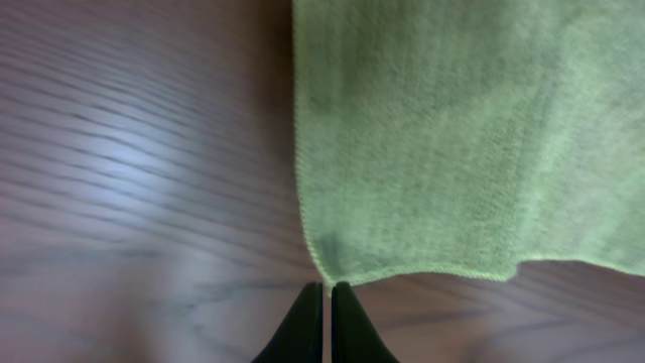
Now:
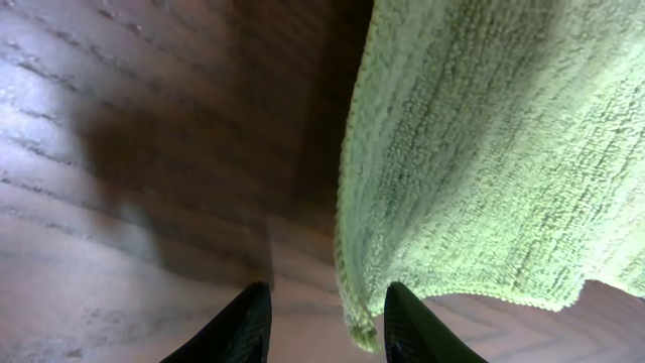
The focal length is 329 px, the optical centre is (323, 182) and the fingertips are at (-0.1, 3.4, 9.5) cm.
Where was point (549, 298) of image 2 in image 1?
[493, 272]
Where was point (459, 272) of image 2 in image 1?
[418, 256]
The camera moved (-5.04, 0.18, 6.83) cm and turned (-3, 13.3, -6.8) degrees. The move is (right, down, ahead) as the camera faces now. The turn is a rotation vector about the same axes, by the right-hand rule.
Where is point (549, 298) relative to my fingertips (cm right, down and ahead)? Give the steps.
Match in image 1: (493, 272)
Lens distortion: small
Corrected for the turn = (493, 272) rotated by (3, -13.3, 6.8) degrees = (394, 261)
Parallax in x = 394 - 549 = -155 px
Pixels from centre = 394 - 323 = 71 px
Depth = (focal length · move right - pixels from centre · move ahead) / parallax = (329 · (-5.04) - 71 · 6.83) / (-155) = (-1658.16 - 484.93) / (-155) = -2143.09 / (-155) = 13.8 cm
Right of the camera ≈ 9.6 cm
Down from the camera ≈ 5.0 cm
From the fingertips = (right, down, depth) - fingertips = (9.6, 5.0, 13.8) - (-0.1, 3.4, 9.5) = (9.7, 1.6, 4.3) cm
Between the fingers? no
